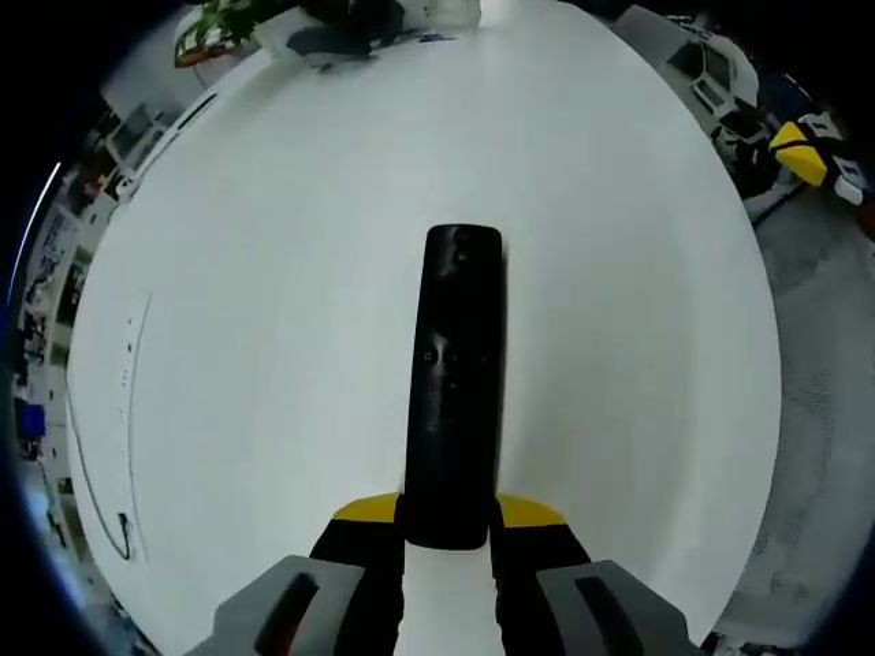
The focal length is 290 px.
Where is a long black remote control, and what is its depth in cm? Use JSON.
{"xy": [447, 499], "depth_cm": 11.3}
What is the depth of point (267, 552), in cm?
12.2
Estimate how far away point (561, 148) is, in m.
0.165
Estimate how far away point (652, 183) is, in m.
0.159
